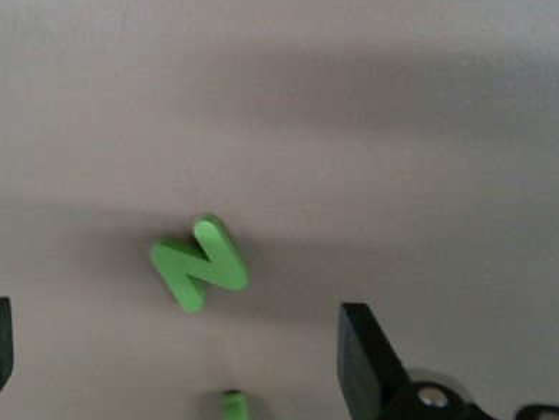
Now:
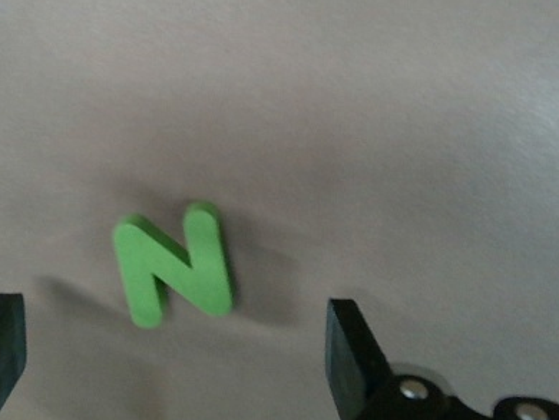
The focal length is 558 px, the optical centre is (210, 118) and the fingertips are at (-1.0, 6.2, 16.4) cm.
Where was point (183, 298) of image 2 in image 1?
[213, 284]
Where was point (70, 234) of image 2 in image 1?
[120, 262]
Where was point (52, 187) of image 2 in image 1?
[98, 236]
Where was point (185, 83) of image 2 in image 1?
[162, 140]
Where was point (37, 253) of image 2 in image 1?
[104, 283]
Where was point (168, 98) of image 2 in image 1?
[154, 153]
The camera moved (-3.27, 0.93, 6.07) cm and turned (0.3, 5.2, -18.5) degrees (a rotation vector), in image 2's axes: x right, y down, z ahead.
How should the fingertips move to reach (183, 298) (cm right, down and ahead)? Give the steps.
In image 1: (213, 284)
Lens distortion: small
Corrected for the turn = (213, 284) rotated by (-0.3, -5.2, 18.5) degrees = (109, 273)
Disparity in x = 109 - 183 = -74 px
Pixels from centre = 109 - 210 = -101 px
Depth = (focal length * move right - pixels from centre * move ahead) / disparity = (558 * (-3.27) - (-101) * 6.07) / (-74) = (-1824.66 - (-613.07)) / (-74) = -1211.59 / (-74) = 16.4 cm
Right of the camera = (x - centre x) * depth / focal length = (183 - 210) * 16.4 / 558 = -0.8 cm
Down from the camera = (y - centre y) * depth / focal length = (298 - 118) * 16.4 / 558 = 5.3 cm
From the fingertips = (right, down, depth) - fingertips = (-0.8, 5.3, 16.4) - (-1.0, 6.2, 16.4) = (0.2, -0.9, 0.0) cm
Would the fingertips close on that exact spot? yes
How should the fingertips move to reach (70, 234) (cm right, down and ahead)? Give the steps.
In image 1: (120, 262)
Lens distortion: small
Corrected for the turn = (120, 262) rotated by (-0.3, -5.2, 18.5) degrees = (25, 223)
Disparity in x = 25 - 70 = -45 px
Pixels from centre = 25 - 210 = -185 px
Depth = (focal length * move right - pixels from centre * move ahead) / disparity = (558 * (-3.27) - (-185) * 6.07) / (-45) = (-1824.66 - (-1122.95)) / (-45) = -701.71 / (-45) = 15.6 cm
Right of the camera = (x - centre x) * depth / focal length = (70 - 210) * 15.6 / 558 = -3.9 cm
Down from the camera = (y - centre y) * depth / focal length = (234 - 118) * 15.6 / 558 = 3.2 cm
From the fingertips = (right, down, depth) - fingertips = (-3.9, 3.2, 15.6) - (-1.0, 6.2, 16.4) = (-2.9, -3.0, -0.8) cm
Would the fingertips close on that exact spot? no
